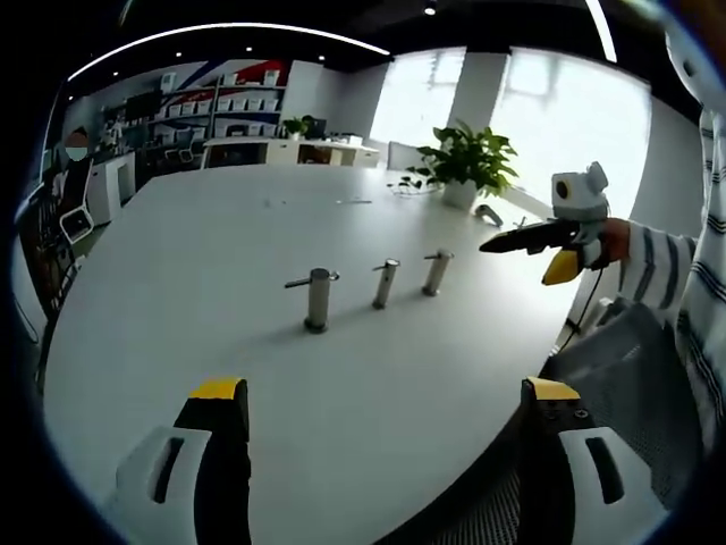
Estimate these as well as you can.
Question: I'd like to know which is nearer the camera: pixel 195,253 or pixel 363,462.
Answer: It looks like pixel 363,462 is nearer.

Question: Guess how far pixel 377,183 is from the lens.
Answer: Around 93.1 cm.

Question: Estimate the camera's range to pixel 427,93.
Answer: 275.2 cm from the camera.

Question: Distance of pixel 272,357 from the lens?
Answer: Approximately 19.5 cm.

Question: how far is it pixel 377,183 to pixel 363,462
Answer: Approximately 95.0 cm.

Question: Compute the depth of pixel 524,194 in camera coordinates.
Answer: Around 205.5 cm.

